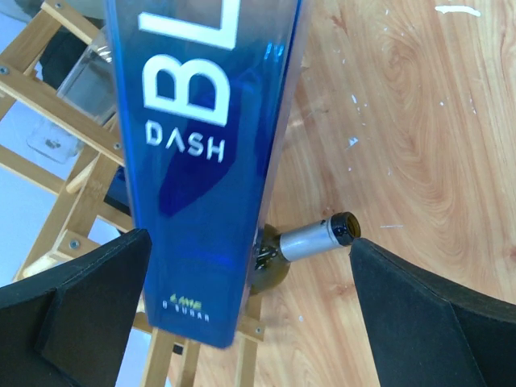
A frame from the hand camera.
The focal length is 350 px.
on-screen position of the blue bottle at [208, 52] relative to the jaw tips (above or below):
above
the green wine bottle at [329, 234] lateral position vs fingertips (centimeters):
6.3 right
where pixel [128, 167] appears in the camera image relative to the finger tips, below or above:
above
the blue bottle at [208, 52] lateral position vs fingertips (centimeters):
1.4 left
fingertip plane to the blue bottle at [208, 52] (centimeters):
2.9
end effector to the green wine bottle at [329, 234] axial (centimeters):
8.0
